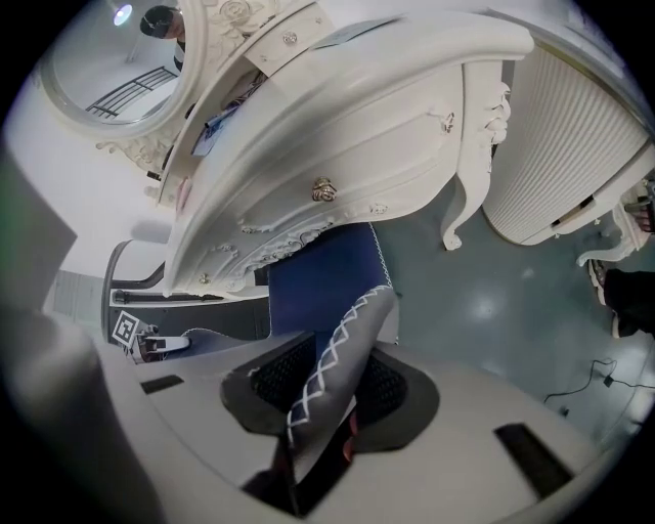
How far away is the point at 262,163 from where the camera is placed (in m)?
0.126

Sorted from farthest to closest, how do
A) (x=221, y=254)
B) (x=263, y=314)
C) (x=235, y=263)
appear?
(x=263, y=314) > (x=235, y=263) > (x=221, y=254)

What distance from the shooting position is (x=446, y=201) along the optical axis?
2.148ft

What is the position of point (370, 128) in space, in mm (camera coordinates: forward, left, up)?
(110, -35, 120)

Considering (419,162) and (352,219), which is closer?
(419,162)

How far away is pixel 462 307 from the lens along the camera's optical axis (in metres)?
0.566

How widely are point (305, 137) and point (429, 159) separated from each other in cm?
14.6

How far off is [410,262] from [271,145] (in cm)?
76.6

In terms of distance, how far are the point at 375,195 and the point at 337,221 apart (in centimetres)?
8.6

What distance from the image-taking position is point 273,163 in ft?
0.435

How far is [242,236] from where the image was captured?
0.273 m

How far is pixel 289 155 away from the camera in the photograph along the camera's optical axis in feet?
0.418

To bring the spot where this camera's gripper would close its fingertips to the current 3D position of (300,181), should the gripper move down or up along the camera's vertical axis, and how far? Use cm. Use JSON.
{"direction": "up", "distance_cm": 15.0}

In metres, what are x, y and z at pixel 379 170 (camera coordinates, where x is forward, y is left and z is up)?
(0.161, -0.056, 0.108)

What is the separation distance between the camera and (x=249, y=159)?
0.116m

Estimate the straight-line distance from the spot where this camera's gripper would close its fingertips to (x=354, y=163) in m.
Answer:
0.169

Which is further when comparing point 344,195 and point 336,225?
point 336,225

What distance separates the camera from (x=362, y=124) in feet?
0.348

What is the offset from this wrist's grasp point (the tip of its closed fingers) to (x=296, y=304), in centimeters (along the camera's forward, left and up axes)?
(25.1, 7.8, -5.0)

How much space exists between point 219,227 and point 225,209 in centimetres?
6.0

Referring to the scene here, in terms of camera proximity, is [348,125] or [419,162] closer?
[348,125]

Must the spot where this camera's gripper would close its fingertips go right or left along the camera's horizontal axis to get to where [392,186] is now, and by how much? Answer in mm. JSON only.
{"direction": "right", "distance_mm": 91}

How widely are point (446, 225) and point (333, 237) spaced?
1.382ft

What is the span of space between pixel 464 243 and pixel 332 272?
0.694 meters

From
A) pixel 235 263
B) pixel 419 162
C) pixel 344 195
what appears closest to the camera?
pixel 419 162

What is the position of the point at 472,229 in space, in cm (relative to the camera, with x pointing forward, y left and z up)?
(57.8, -67.3, 15.4)

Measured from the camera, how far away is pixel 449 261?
624 millimetres
